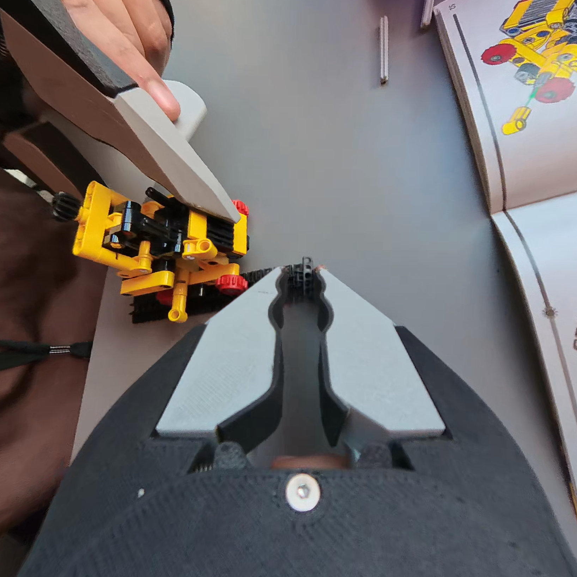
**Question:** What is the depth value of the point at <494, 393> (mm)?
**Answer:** 109 millimetres

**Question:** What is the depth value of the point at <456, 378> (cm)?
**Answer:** 7.4 centimetres

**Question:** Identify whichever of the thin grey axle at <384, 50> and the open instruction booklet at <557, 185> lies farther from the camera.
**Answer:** The thin grey axle

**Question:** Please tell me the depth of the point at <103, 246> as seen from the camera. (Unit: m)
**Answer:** 0.143 metres

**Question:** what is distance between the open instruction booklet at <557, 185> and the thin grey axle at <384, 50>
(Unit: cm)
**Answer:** 11.5 centimetres

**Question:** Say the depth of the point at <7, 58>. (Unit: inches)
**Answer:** 4.8 inches

